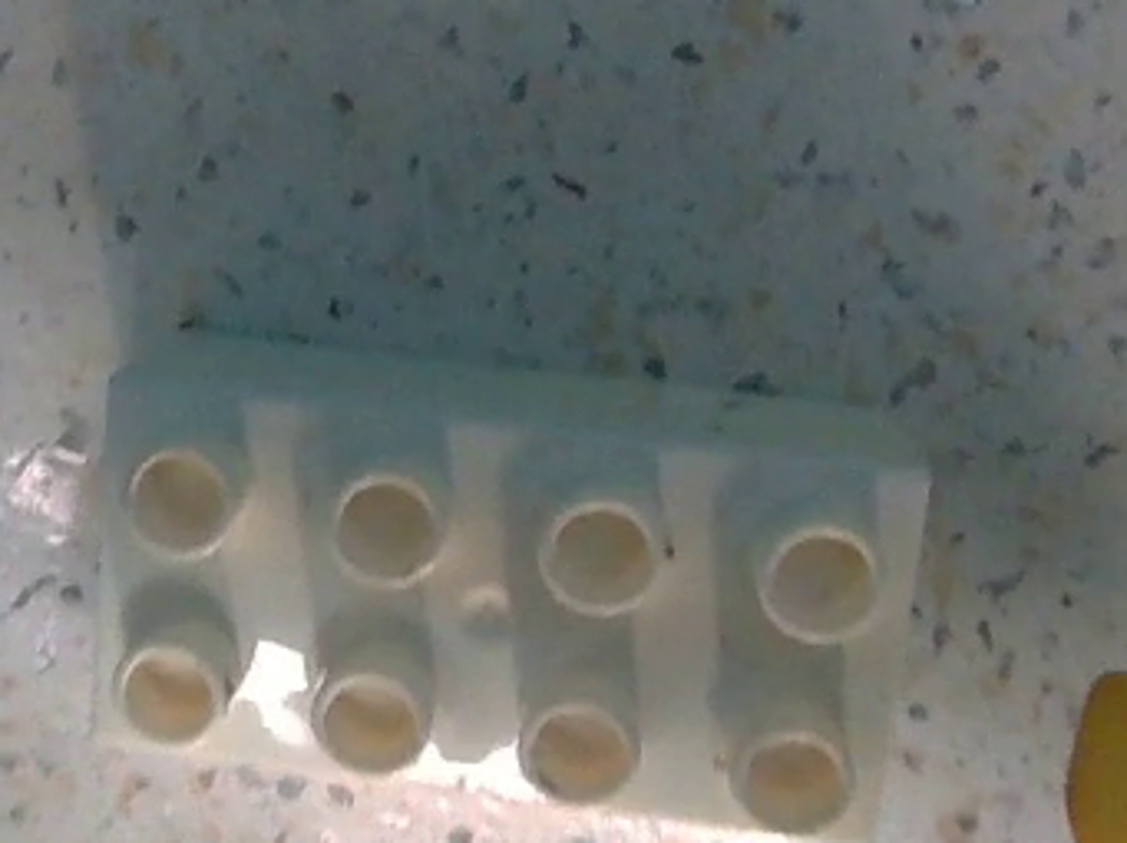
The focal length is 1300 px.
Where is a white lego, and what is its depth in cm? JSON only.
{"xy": [513, 600], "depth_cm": 9.9}
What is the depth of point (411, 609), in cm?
10.0
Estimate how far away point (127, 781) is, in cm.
12.8
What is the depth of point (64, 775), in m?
0.129
